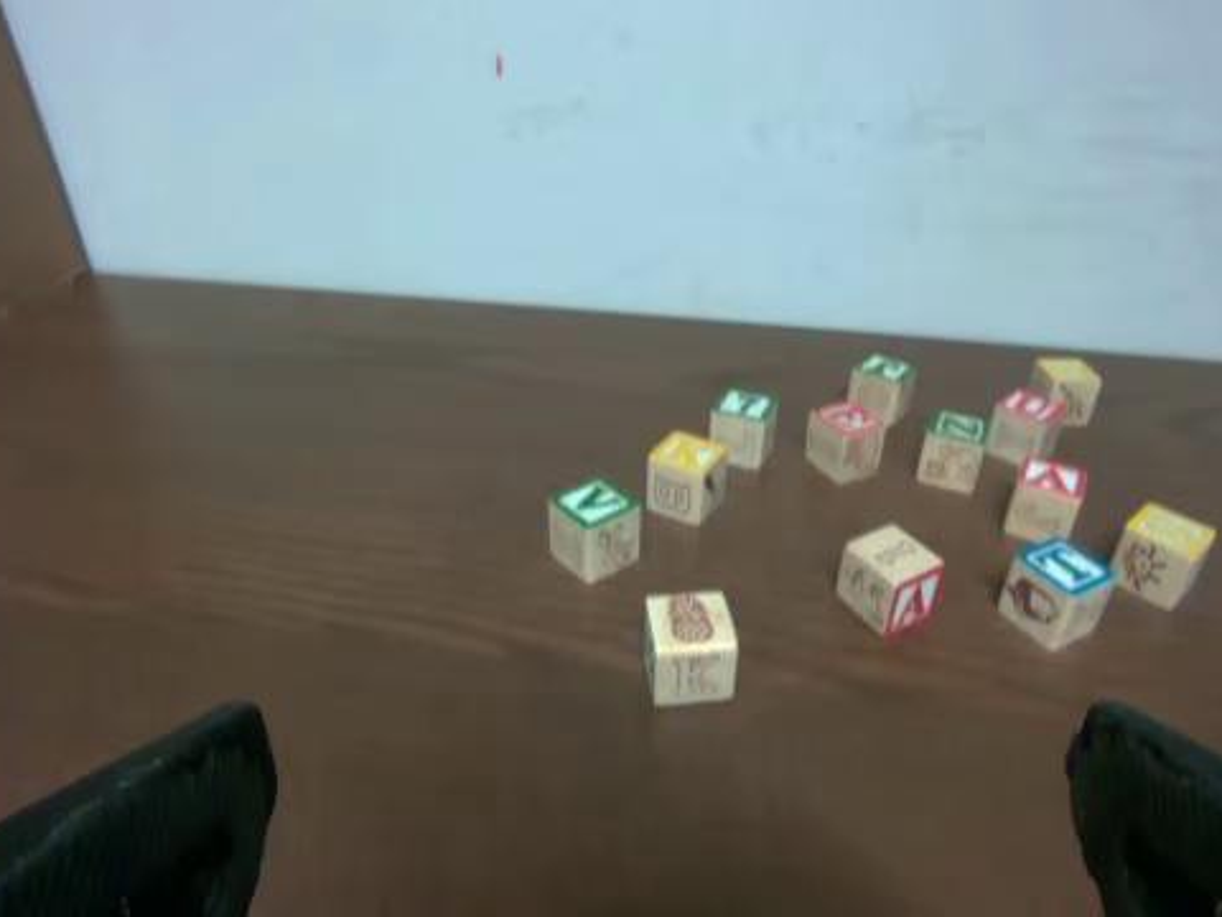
> which way should the yellow-faced cube @ (x=1164, y=543) move sideways to be horizontally centered in the image? one word please.
left
> Is the blue-lettered cube @ (x=1057, y=584) narrow enough for the robot's fingers, which open to 2 inches? Return a boolean.
true
> To be centred horizontally in the shot, must the blue-lettered cube @ (x=1057, y=584) move to the right or to the left?
left
